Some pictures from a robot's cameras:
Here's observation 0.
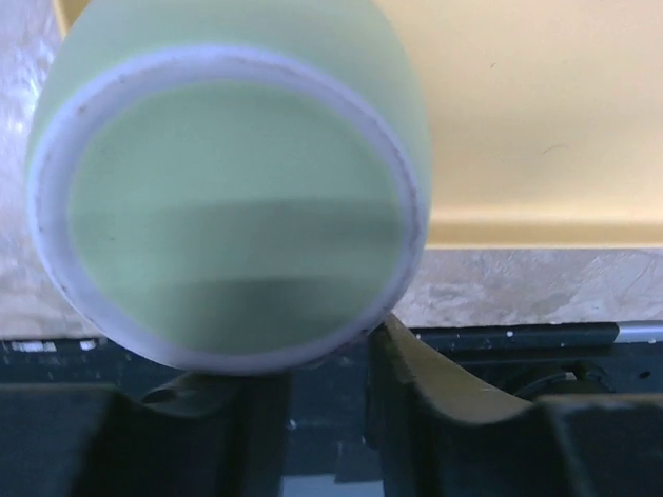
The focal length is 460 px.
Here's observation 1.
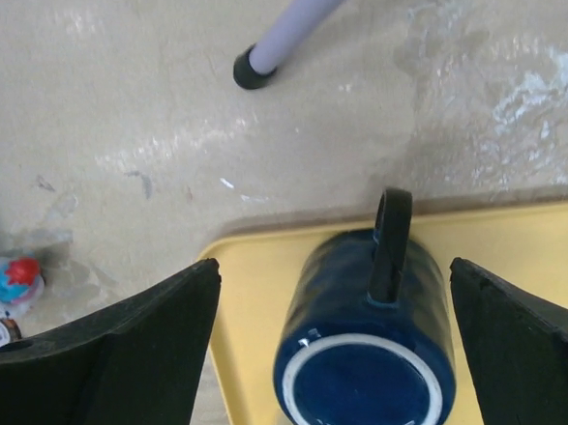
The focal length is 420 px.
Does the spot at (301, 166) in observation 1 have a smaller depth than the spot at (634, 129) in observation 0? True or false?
false

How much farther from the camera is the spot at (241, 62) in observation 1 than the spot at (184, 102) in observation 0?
14.8 cm

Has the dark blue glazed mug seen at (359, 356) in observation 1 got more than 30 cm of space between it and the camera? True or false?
false

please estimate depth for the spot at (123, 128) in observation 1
roughly 26.8 cm

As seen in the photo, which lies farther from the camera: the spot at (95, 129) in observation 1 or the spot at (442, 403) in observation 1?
the spot at (95, 129) in observation 1

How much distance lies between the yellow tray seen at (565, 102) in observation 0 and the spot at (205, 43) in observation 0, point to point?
roughly 14.6 cm

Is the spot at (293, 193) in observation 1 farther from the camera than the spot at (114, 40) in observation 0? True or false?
true

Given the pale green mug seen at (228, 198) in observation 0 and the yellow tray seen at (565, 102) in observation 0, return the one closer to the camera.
the pale green mug

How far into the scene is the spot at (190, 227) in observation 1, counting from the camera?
roughly 27.8 cm

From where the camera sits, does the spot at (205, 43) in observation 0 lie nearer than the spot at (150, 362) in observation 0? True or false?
true

